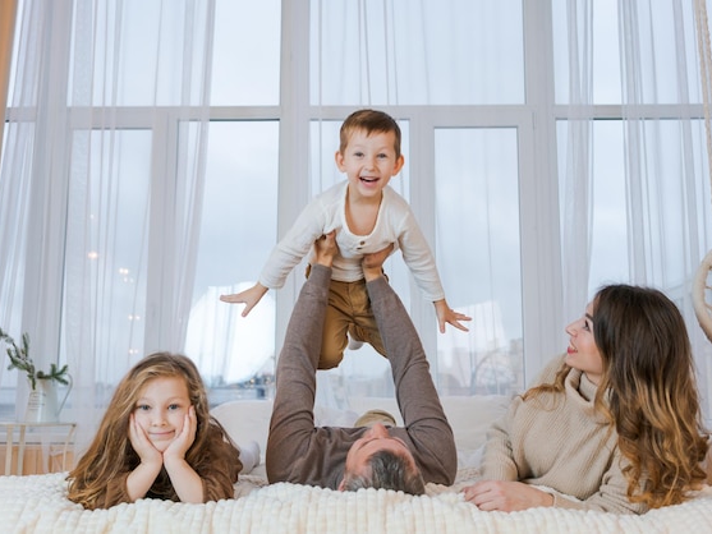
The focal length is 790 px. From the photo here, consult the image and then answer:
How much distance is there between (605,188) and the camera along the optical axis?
11.9ft

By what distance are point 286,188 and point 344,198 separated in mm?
1728

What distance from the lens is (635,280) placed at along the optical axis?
134 inches

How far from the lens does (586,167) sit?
3.47m

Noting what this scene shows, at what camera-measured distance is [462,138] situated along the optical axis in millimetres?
3585

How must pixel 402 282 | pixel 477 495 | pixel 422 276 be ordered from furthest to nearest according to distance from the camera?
pixel 402 282, pixel 422 276, pixel 477 495

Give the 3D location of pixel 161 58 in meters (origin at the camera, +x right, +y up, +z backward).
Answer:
(-0.89, 0.96, -3.62)

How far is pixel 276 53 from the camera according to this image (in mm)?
3819

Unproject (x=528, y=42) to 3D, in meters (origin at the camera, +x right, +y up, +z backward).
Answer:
(0.81, 1.05, -3.66)

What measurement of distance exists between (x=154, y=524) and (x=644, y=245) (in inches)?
111

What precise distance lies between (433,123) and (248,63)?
960 millimetres

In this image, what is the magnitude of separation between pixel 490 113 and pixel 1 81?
223 cm

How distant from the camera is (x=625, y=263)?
11.7 feet

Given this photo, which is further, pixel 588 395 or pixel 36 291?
pixel 36 291

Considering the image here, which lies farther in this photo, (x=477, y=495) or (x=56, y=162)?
(x=56, y=162)

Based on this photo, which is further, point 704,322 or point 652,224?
point 652,224

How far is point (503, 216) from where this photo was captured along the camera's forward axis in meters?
3.55

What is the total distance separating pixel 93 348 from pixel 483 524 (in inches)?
104

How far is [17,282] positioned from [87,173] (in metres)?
0.59

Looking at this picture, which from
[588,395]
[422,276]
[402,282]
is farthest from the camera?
[402,282]

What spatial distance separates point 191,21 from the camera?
3.62 meters

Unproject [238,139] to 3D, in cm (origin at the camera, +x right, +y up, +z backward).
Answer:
(-56, 61, -375)

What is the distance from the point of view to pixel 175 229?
347cm
